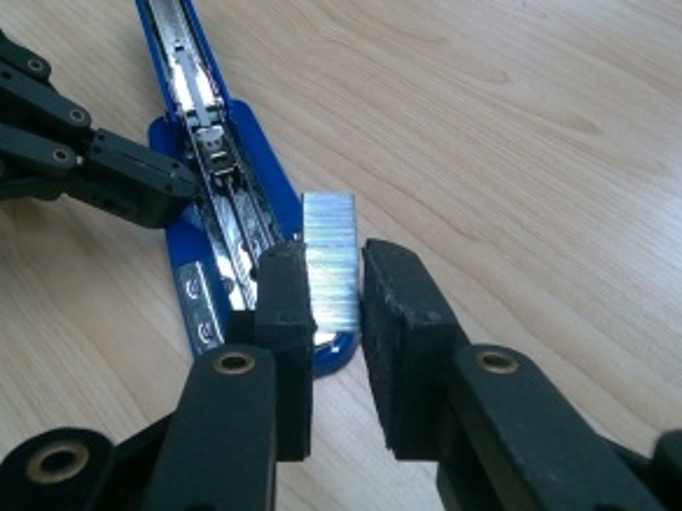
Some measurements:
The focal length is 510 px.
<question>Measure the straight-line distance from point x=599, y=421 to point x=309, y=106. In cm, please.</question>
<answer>18.0 centimeters.</answer>
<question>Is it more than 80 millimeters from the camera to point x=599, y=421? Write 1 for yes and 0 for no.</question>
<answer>1</answer>
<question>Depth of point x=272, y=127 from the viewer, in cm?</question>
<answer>24.1 centimeters.</answer>
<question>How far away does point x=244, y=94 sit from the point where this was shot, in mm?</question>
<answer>252 millimeters.</answer>
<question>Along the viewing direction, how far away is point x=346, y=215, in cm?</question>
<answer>9.7 centimeters.</answer>
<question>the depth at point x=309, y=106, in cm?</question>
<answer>25.0 centimeters.</answer>
